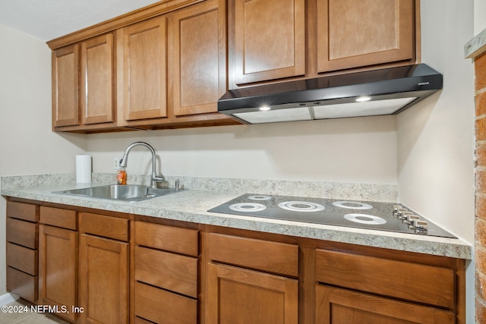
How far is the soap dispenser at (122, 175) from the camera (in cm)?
199.4
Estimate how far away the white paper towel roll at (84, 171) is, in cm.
217.2
